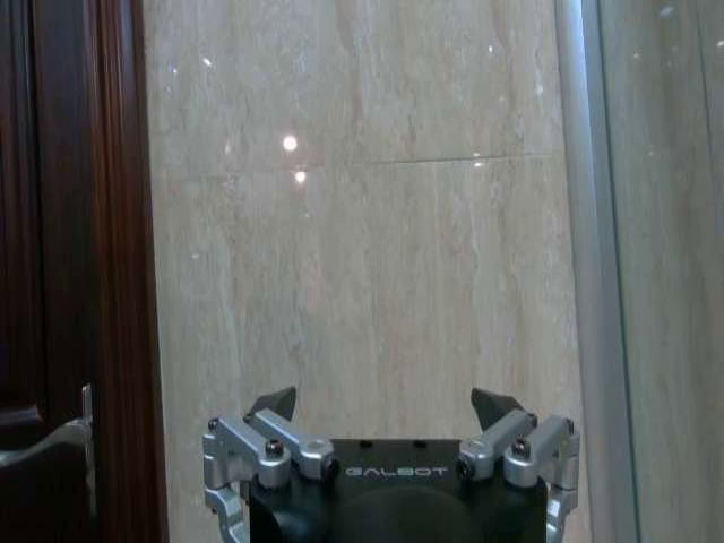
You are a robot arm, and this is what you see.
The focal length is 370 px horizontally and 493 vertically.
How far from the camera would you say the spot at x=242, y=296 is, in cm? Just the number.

41.0

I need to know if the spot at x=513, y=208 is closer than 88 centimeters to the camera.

yes

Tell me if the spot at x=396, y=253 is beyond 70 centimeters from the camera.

no

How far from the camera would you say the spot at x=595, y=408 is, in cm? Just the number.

42.9

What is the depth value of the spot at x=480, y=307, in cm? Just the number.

43.9

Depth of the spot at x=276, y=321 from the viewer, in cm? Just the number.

41.3

